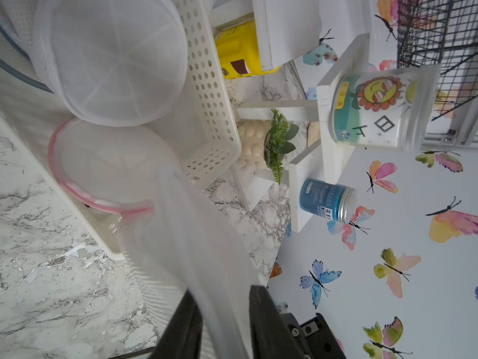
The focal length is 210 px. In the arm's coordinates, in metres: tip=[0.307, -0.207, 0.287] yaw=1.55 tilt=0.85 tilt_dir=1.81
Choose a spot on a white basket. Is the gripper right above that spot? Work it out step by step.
White basket: at (199, 129)
Spot straight below the gripper: (72, 179)
Gap right in the image ≈ 0.203 m
Gap up in the image ≈ 0.049 m
Image right, in the arm's axes = (cos(yaw), sin(yaw)) = (cos(1.55), sin(1.55)) = (0.021, 1.000)
Image up, in the arm's axes = (-sin(yaw), cos(yaw)) = (-1.000, 0.021)
Move = gap right × image right + gap up × image up = 0.203 × (0.021, 1.000) + 0.049 × (-1.000, 0.021) = (-0.045, 0.204) m
Target = tip + move = (0.307, -0.207) + (-0.045, 0.204) = (0.262, -0.003) m
Distance to move = √((-0.045)² + 0.204²) = 0.209 m
Lined up (within 0.02 m)? 0.209 ≥ 0.02, so no
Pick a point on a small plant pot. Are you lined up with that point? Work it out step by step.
Small plant pot: at (252, 129)
Spot straight below the gripper: (72, 179)
Gap right in the image ≈ 0.290 m
Gap up in the image ≈ 0.047 m
Image right, in the arm's axes = (cos(yaw), sin(yaw)) = (cos(1.55), sin(1.55)) = (0.021, 1.000)
Image up, in the arm's axes = (-sin(yaw), cos(yaw)) = (-1.000, 0.021)
Move = gap right × image right + gap up × image up = 0.290 × (0.021, 1.000) + 0.047 × (-1.000, 0.021) = (-0.041, 0.291) m
Target = tip + move = (0.307, -0.207) + (-0.041, 0.291) = (0.266, 0.084) m
Distance to move = √((-0.041)² + 0.291²) = 0.294 m
Lined up (within 0.02 m)? 0.294 ≥ 0.02, so no
